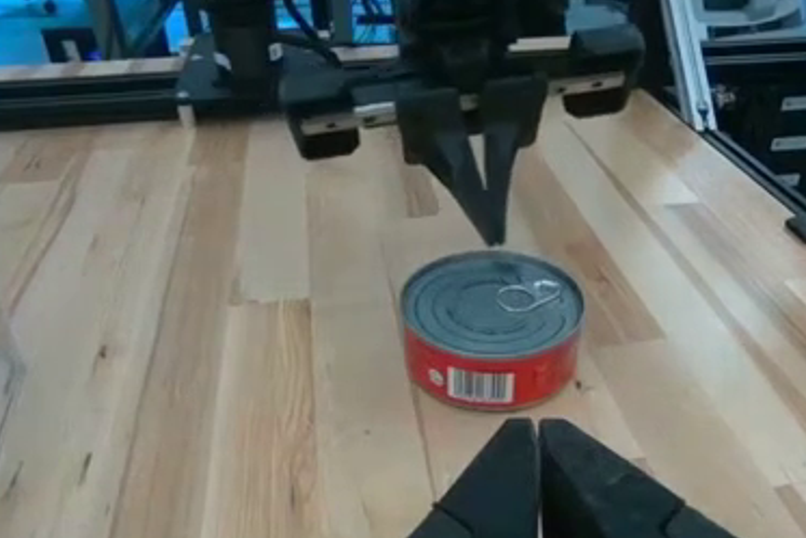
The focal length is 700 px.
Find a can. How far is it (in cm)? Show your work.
Position in the image: (489, 301)
Edge pixels: (405, 330), (580, 330)
Size in the image = 580 - 405 = 175 px
Physical size ~ 7.7 cm
Distance = focal length * physical size / size in the image = 700 * 7.7 / 175 = 30.8 cm
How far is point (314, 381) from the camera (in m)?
0.33
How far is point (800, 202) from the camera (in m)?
0.48
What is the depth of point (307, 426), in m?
0.30
